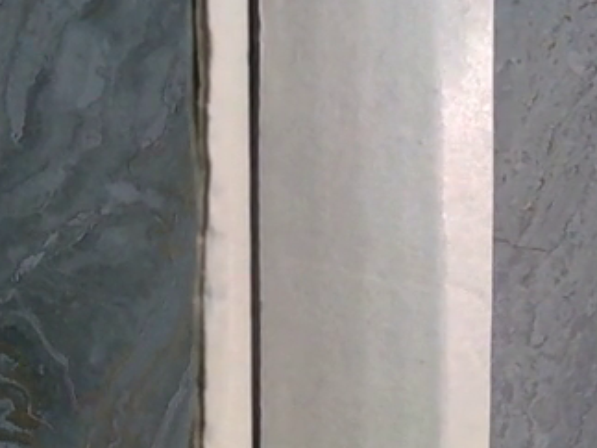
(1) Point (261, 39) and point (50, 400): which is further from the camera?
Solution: point (50, 400)
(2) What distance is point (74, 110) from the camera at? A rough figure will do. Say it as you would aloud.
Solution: two hundred eleven millimetres
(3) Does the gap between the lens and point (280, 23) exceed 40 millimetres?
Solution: yep
